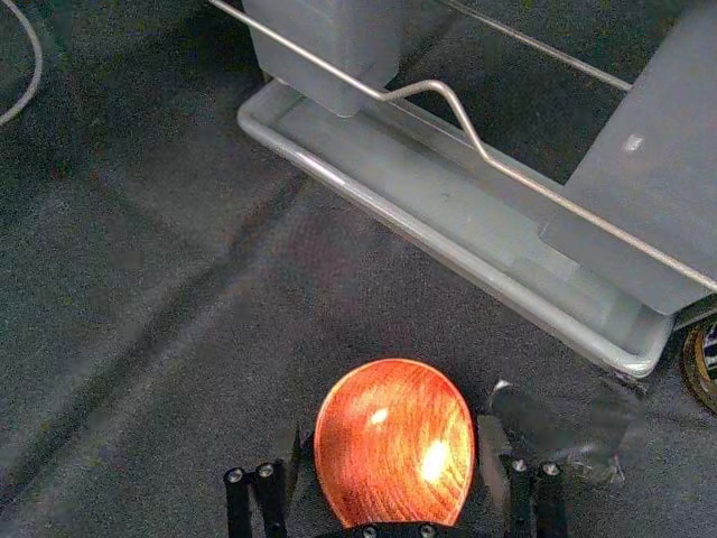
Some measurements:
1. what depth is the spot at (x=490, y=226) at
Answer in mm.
Somewhere near 225 mm.
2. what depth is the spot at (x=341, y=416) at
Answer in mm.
Somewhere near 169 mm.
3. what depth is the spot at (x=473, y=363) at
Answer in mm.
Somewhere near 202 mm.
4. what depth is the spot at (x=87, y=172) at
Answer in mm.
Somewhere near 245 mm.
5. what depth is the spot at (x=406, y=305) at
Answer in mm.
Somewhere near 214 mm.
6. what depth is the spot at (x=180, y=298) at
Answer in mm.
Somewhere near 216 mm.
